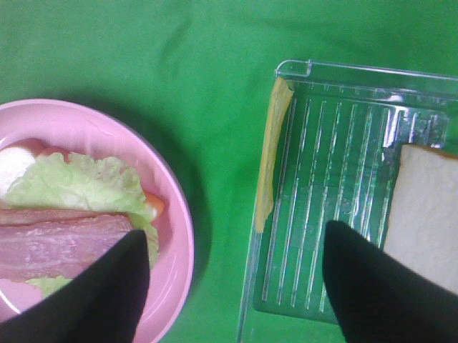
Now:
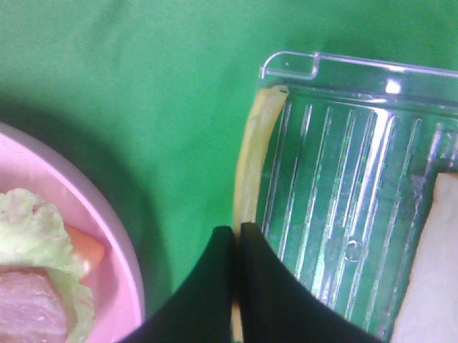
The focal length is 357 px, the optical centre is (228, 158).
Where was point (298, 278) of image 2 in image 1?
[305, 228]
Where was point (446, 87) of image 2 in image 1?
[404, 85]
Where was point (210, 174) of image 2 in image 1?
[239, 151]
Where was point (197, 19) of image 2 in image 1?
[231, 43]
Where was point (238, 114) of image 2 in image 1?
[259, 107]
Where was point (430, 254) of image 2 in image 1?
[399, 202]
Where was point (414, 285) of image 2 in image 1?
[390, 227]
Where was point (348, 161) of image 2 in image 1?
[338, 139]
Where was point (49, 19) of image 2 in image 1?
[132, 45]
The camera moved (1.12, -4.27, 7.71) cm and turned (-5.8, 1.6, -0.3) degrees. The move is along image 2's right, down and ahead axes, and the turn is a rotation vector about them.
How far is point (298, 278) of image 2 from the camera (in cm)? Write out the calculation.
In image 1: (305, 228)
Lens distortion: small
With the camera's turn undone = (305, 228) rotated by (5.8, -1.6, 0.3) degrees = (293, 191)
Disparity in y = 191 - 278 = -87 px
Pixels from centre = 191 - 158 = 33 px
Depth = (focal length * move down - pixels from centre * move ahead) / disparity = (357 * (-4.27) - 33 * 7.71) / (-87) = (-1524.39 - 254.43) / (-87) = -1778.82 / (-87) = 20.4 cm
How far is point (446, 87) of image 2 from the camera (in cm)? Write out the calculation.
In image 1: (404, 85)
Lens distortion: small
With the camera's turn undone = (404, 85) rotated by (5.8, -1.6, 0.3) degrees = (397, 49)
Disparity in x = 397 - 446 = -49 px
Pixels from centre = 397 - 228 = 169 px
Depth = (focal length * move right - pixels from centre * move ahead) / disparity = (357 * 1.12 - 169 * 7.71) / (-49) = (399.84 - 1302.99) / (-49) = -903.15 / (-49) = 18.4 cm
